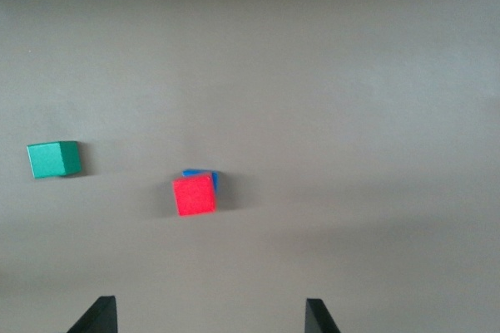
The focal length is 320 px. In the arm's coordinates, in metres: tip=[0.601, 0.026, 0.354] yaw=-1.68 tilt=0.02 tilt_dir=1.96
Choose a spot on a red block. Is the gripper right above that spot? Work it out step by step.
Red block: at (195, 194)
Spot straight below the gripper: (230, 198)
Error right in the picture ≈ -0.044 m
Error up in the picture ≈ 0.020 m
Picture right, in the arm's axes = (cos(yaw), sin(yaw)) = (cos(-1.68), sin(-1.68)) = (-0.109, -0.994)
Picture up, in the arm's axes = (-sin(yaw), cos(yaw)) = (0.994, -0.109)
Move = error right × picture right + error up × picture up = -0.044 × (-0.109, -0.994) + 0.020 × (0.994, -0.109) = (0.025, 0.042) m
Target = tip + move = (0.601, 0.026) + (0.025, 0.042) = (0.626, 0.068) m
Distance to move = √(0.025² + 0.042²) = 0.049 m
Lined up (within 0.02 m)? 0.049 ≥ 0.02, so no
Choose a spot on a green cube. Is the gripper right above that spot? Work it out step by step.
Green cube: at (53, 159)
Spot straight below the gripper: (230, 198)
Error right in the picture ≈ -0.256 m
Error up in the picture ≈ 0.069 m
Picture right, in the arm's axes = (cos(yaw), sin(yaw)) = (cos(-1.68), sin(-1.68)) = (-0.109, -0.994)
Picture up, in the arm's axes = (-sin(yaw), cos(yaw)) = (0.994, -0.109)
Move = error right × picture right + error up × picture up = -0.256 × (-0.109, -0.994) + 0.069 × (0.994, -0.109) = (0.096, 0.247) m
Target = tip + move = (0.601, 0.026) + (0.096, 0.247) = (0.697, 0.273) m
Distance to move = √(0.096² + 0.247²) = 0.265 m
Lined up (within 0.02 m)? 0.265 ≥ 0.02, so no
